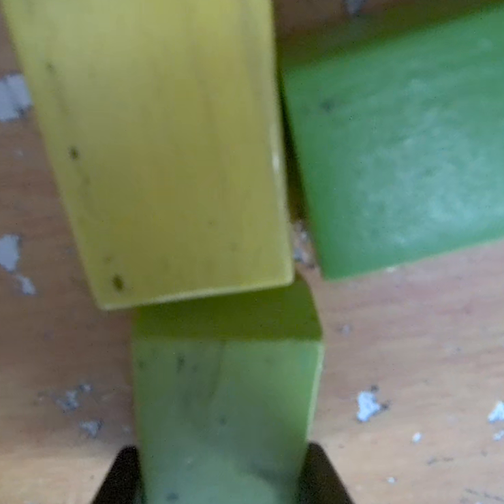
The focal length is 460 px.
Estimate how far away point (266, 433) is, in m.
0.077
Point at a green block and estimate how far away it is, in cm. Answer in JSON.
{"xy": [230, 353], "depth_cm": 7.0}
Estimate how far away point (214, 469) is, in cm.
8.1
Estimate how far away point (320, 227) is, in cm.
6.0
